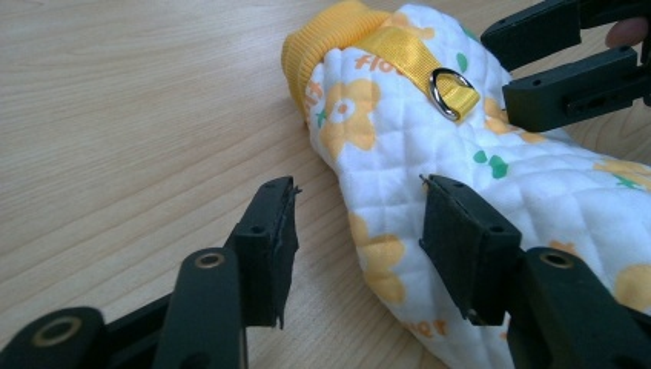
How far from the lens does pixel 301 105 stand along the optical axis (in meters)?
0.151

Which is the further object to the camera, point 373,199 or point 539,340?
point 373,199

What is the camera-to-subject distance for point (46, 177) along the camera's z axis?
0.143m

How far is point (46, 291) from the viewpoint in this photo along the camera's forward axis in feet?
0.394

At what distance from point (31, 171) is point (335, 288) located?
140 mm

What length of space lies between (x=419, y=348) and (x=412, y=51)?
11.3cm

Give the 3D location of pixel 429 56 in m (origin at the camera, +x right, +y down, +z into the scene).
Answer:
(0.038, -0.048, 0.124)

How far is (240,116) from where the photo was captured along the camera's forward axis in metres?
0.178

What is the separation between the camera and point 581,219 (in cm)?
8.7

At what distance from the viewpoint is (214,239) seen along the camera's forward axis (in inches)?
5.51

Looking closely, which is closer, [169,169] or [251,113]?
[169,169]

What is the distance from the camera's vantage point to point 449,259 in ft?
0.262

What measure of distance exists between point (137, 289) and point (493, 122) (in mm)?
149

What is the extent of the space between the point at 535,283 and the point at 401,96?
0.073 meters

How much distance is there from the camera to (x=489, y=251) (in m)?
0.066

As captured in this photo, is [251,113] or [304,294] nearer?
[304,294]

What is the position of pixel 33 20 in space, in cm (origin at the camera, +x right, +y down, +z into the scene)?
(-16.9, -9.5, 19.1)
